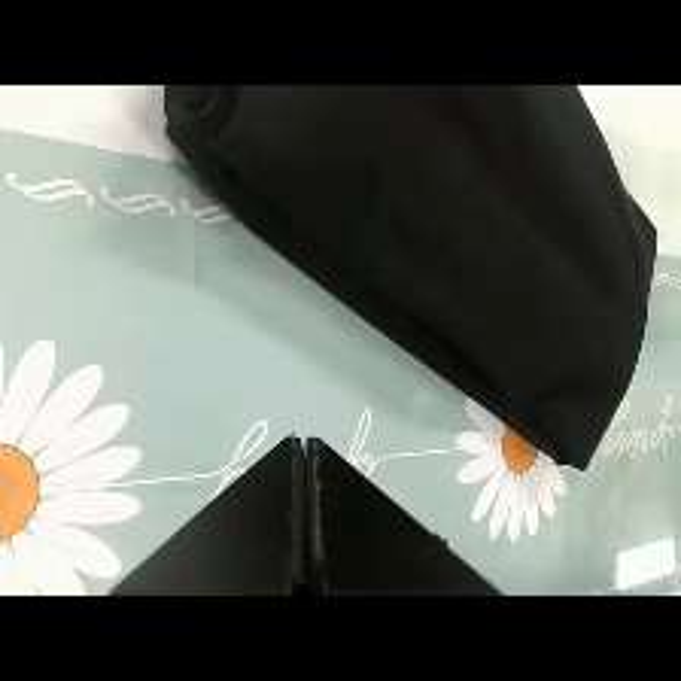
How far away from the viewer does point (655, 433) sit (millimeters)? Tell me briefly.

Measured from the camera, point (655, 433) is 553 millimeters away.

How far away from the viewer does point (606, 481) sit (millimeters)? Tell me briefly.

Measured from the camera, point (606, 481) is 516 millimeters away.

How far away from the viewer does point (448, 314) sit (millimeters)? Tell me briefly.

Measured from the camera, point (448, 314) is 402 millimeters away.

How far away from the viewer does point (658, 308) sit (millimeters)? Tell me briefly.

Measured from the camera, point (658, 308) is 547 millimeters away.

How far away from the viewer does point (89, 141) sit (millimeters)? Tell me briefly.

Measured from the camera, point (89, 141) is 284 millimeters away.

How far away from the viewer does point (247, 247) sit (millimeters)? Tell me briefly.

Measured from the camera, point (247, 247) is 330 millimeters away.

